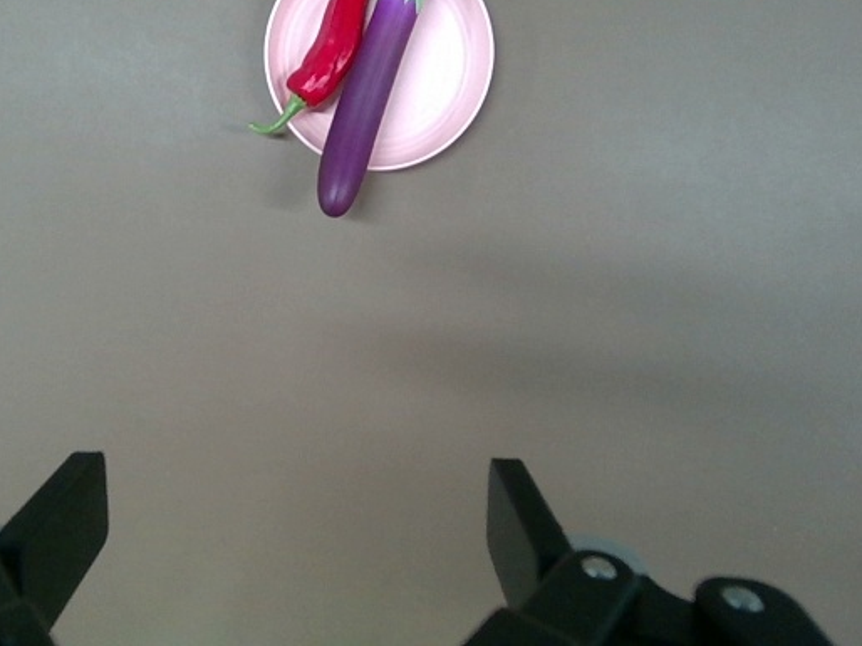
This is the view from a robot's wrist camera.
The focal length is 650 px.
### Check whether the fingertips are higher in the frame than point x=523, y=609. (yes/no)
Yes

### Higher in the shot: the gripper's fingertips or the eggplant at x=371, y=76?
The eggplant at x=371, y=76

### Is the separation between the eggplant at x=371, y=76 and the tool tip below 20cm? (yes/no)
No

